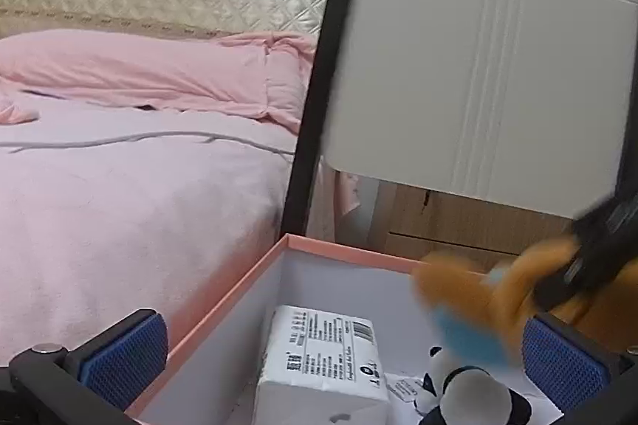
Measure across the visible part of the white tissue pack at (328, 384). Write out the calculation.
Physical size: about 8.7 cm
Endpoints: (259, 373), (388, 395)
Size in the image = sqrt((388 - 259)^2 + (395 - 373)^2) = 131 px
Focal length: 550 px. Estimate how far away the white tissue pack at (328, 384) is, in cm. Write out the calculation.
Distance = focal length * physical size / size in the image = 550 * 8.7 / 131 = 36.5 cm
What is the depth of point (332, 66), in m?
0.52
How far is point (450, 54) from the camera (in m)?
0.52
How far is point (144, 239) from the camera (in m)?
0.30
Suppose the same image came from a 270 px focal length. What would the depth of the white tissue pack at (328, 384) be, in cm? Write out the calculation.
Distance = focal length * physical size / size in the image = 270 * 8.7 / 131 = 17.9 cm
